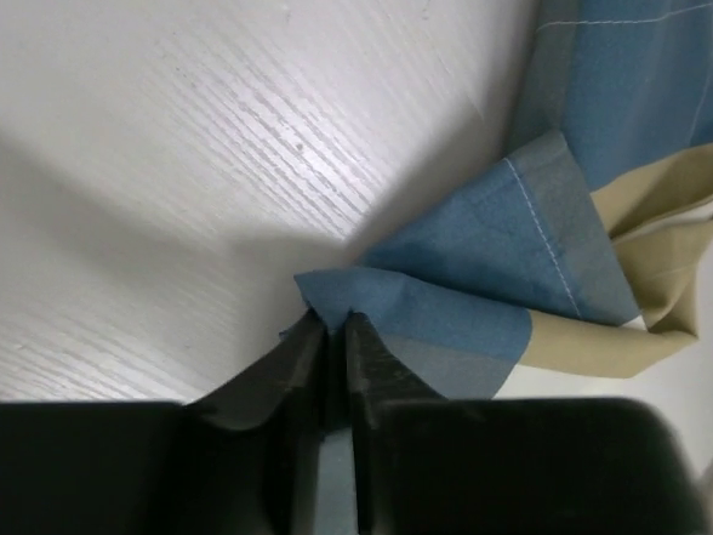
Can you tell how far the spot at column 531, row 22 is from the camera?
18.3 cm.
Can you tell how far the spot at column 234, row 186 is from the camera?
14.7 cm.
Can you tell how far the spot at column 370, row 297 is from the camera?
15.0 cm.
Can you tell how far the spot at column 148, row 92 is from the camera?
12.6 cm.
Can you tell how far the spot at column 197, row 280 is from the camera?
15.1 cm.
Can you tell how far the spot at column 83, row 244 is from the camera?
13.1 cm.
